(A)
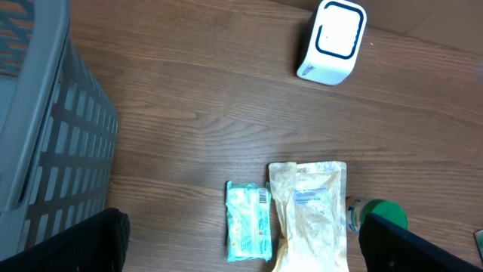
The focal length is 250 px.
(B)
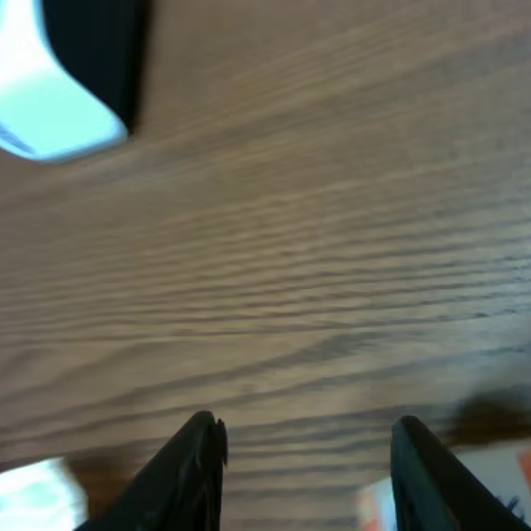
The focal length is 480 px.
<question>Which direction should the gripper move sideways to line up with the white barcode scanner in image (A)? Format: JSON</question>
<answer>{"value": "right"}</answer>
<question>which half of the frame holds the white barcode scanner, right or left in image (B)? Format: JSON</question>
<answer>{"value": "left"}</answer>
